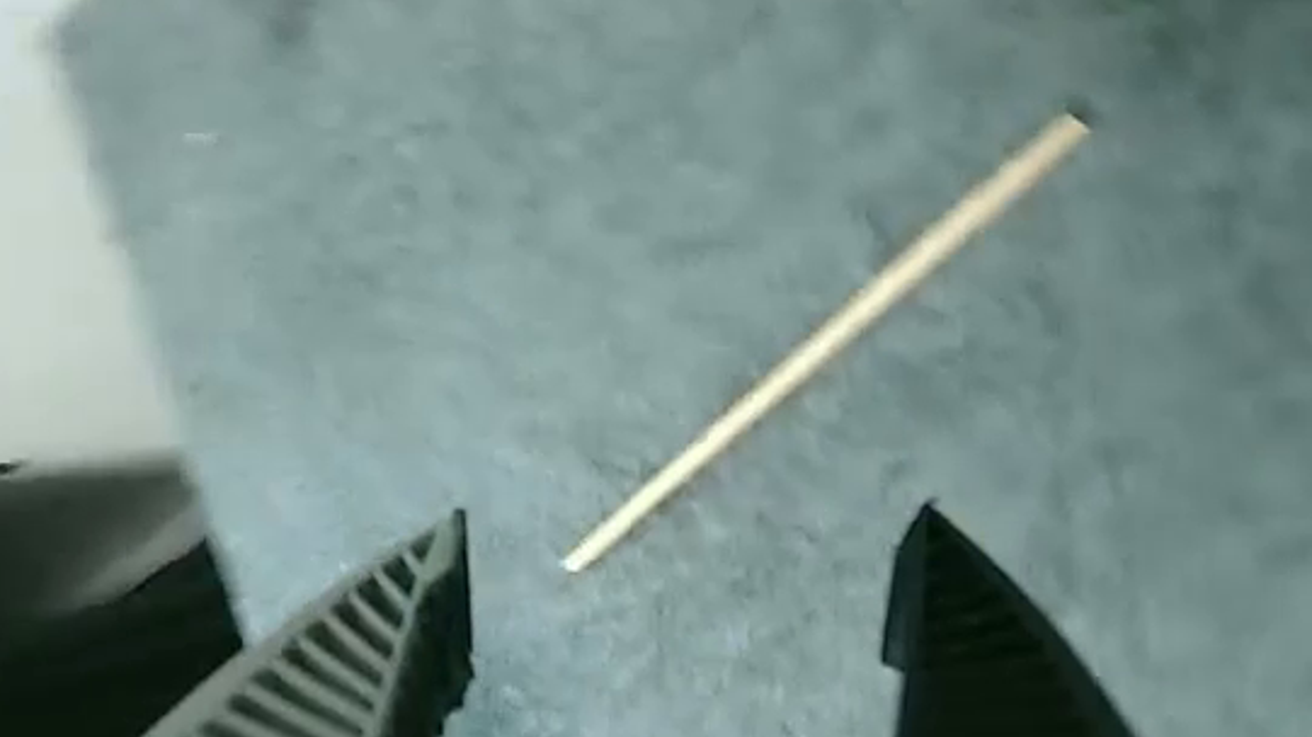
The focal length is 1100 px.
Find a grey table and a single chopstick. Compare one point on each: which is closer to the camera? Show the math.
Grey table: pixel (617, 103), depth ≈ 36.5 cm
Single chopstick: pixel (835, 338), depth ≈ 32.8 cm
Compare the depths: 32.8 < 36.5
Closer: single chopstick
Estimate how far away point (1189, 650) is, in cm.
27.6
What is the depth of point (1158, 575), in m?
0.280
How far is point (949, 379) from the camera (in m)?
0.308
